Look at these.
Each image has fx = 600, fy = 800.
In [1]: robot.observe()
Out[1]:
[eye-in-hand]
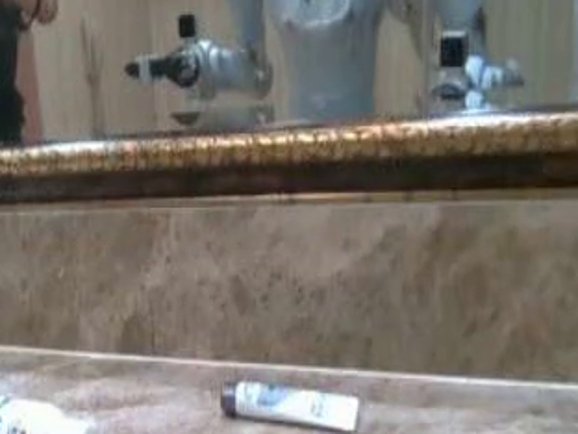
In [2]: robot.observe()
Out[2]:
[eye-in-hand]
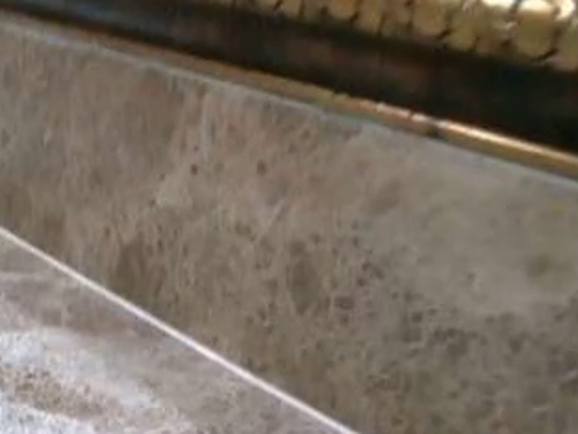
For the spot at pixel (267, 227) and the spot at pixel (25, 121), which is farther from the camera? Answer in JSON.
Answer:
{"value": "spot at pixel (25, 121)"}
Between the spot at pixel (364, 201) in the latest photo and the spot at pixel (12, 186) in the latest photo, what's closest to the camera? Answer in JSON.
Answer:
{"value": "spot at pixel (364, 201) in the latest photo"}
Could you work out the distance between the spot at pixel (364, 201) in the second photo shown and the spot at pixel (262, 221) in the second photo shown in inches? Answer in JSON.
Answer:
{"value_in": 2.3}
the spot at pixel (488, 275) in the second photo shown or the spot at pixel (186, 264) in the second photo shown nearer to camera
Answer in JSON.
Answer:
{"value": "spot at pixel (488, 275) in the second photo shown"}
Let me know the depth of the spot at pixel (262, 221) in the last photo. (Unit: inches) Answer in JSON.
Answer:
{"value_in": 12.6}
